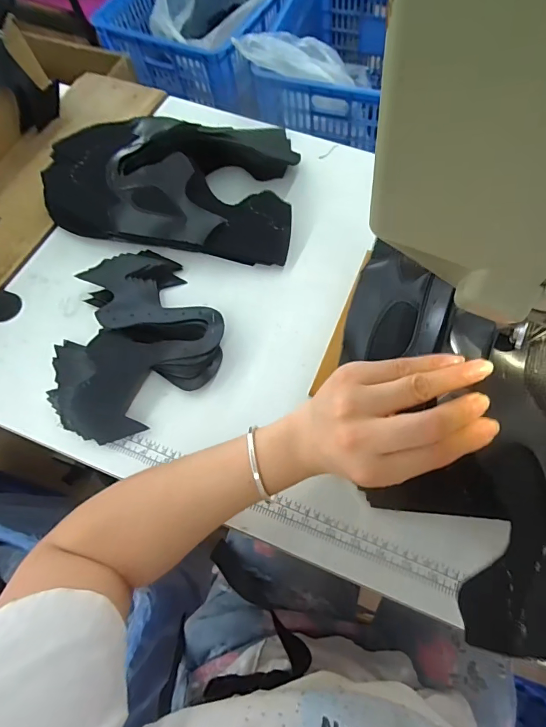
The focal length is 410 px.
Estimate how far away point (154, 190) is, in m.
0.480
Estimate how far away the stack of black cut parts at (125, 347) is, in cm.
45.9
